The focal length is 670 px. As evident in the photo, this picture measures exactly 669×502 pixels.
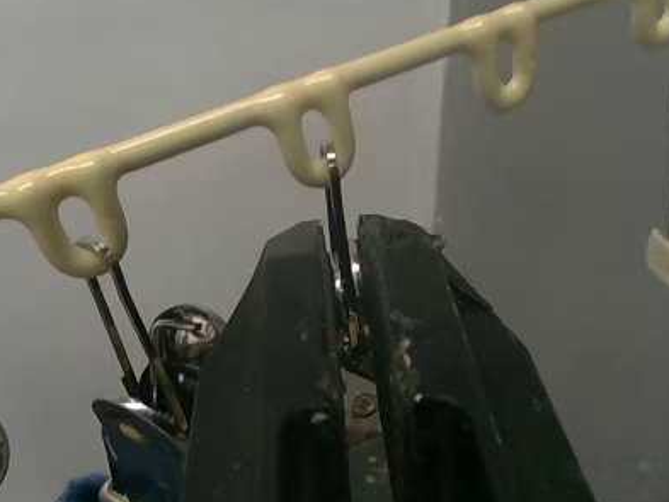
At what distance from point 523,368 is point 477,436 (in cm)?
1.1

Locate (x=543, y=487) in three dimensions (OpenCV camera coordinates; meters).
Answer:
(0.019, 0.021, 0.063)

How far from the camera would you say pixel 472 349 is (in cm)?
7.2

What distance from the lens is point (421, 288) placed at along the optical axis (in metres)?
0.080

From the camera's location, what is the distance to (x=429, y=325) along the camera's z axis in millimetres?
74

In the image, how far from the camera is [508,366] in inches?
2.82

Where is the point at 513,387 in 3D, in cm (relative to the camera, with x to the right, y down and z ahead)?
(1.8, 1.4, 7.0)

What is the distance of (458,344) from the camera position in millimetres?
73

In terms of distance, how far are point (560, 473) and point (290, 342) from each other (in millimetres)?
29

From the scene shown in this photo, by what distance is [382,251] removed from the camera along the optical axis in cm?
8.7

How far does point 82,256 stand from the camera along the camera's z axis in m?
0.116

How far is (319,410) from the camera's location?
0.218ft

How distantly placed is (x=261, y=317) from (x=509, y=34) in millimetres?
85

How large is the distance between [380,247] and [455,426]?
2.8 centimetres

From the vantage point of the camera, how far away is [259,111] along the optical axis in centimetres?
11.2

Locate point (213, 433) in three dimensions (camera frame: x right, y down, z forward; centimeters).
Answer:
(-1.2, 1.7, 6.5)
